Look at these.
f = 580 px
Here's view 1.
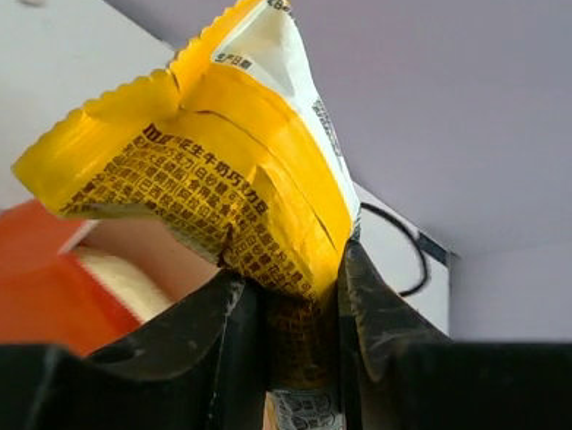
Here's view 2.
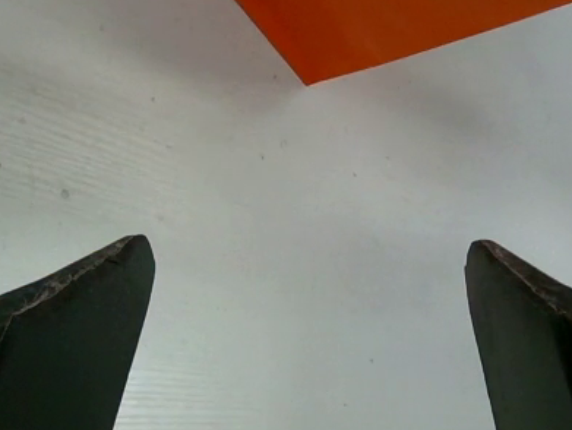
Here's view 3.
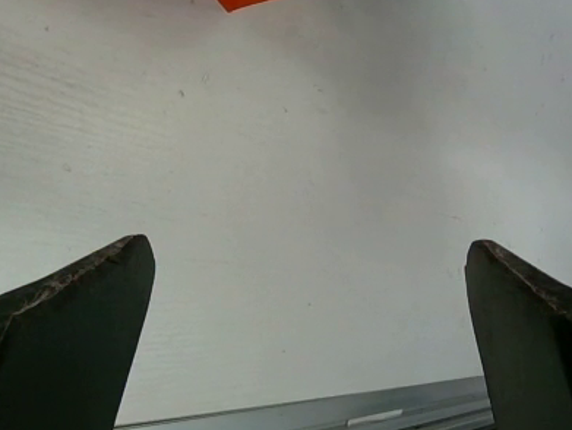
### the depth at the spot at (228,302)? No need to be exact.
370 mm

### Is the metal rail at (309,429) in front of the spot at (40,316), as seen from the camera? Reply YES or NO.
NO

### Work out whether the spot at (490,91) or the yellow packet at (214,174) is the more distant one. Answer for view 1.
the spot at (490,91)

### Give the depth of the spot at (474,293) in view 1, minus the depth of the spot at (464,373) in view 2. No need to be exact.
596 mm

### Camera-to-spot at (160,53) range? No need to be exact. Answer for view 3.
326 mm

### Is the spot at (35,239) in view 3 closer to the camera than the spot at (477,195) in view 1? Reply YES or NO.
YES

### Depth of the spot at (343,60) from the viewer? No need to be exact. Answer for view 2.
357 mm

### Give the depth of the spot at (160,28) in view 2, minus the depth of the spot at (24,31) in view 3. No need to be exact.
62 mm

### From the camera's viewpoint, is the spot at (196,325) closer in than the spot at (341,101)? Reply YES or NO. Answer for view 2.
YES

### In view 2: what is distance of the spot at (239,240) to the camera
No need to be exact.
369 mm

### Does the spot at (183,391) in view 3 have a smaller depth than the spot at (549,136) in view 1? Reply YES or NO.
YES

